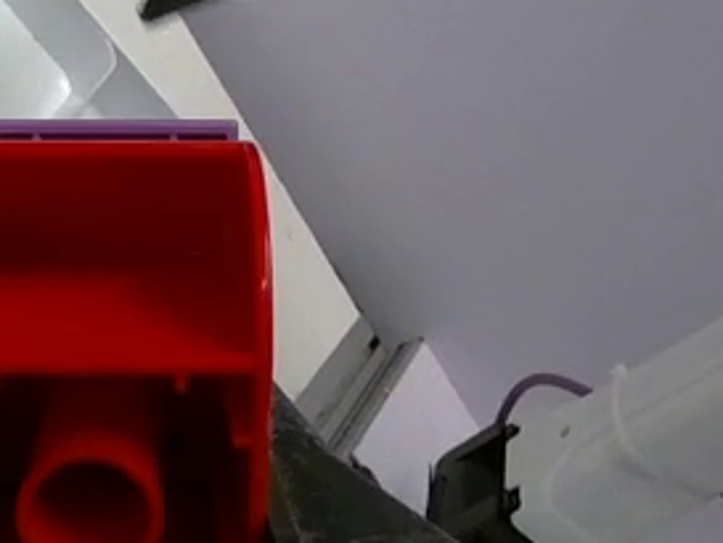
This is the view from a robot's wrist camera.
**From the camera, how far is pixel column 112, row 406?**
I'd estimate 96 mm.

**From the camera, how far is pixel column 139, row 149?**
I'd estimate 101 mm.

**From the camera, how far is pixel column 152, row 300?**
I'd estimate 96 mm.

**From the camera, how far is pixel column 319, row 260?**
I'd estimate 774 mm.

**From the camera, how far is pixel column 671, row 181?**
I'd estimate 762 mm.

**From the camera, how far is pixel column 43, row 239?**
I'd estimate 101 mm.

